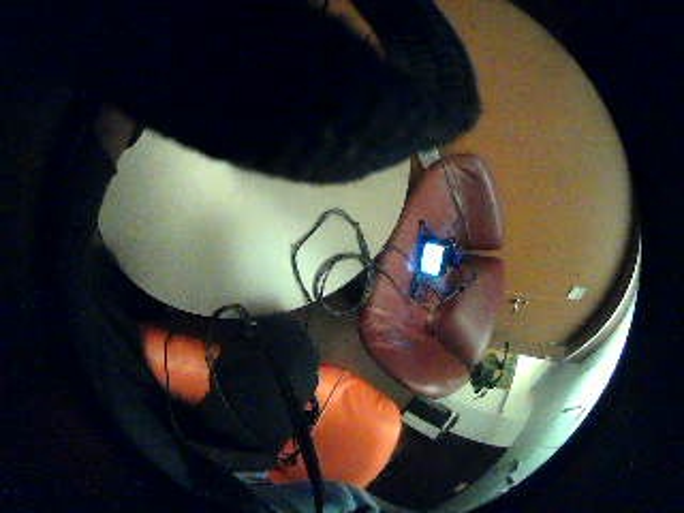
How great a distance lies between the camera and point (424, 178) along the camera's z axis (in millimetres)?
582

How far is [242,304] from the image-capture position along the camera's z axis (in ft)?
0.863

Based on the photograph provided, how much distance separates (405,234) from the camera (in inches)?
19.84

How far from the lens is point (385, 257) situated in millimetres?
472

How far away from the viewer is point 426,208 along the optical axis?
0.555 meters

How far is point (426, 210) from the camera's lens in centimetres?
55.5
